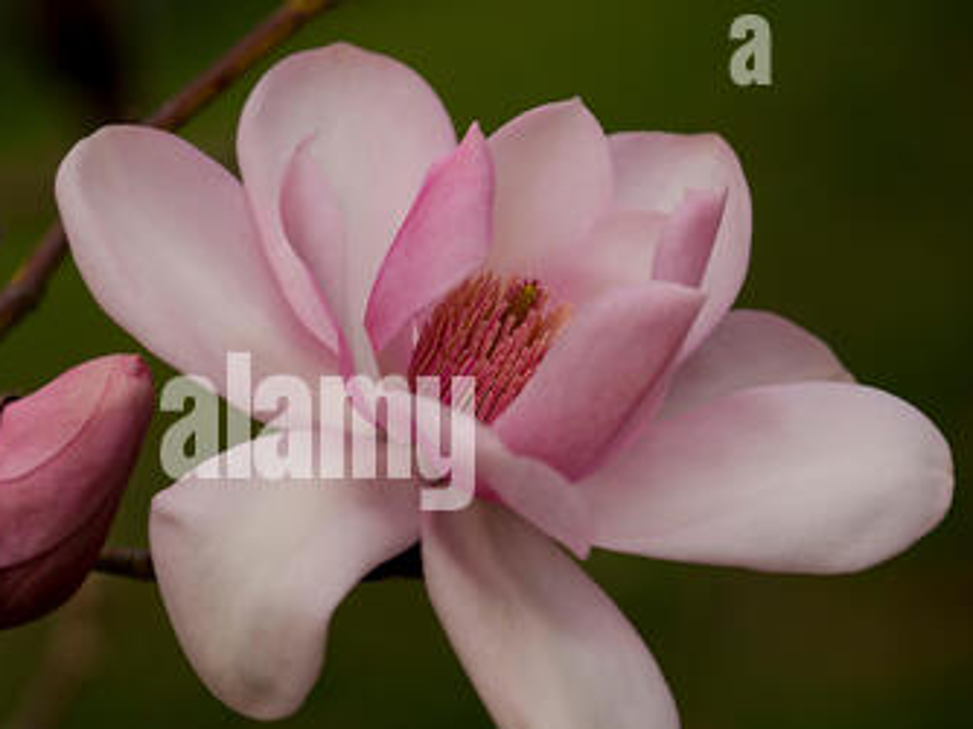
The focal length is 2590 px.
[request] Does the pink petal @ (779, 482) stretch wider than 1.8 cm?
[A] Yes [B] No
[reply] A
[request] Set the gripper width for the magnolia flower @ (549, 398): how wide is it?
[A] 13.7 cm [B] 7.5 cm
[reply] A
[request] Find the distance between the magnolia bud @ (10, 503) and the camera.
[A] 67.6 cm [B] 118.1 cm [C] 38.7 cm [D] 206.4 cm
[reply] C
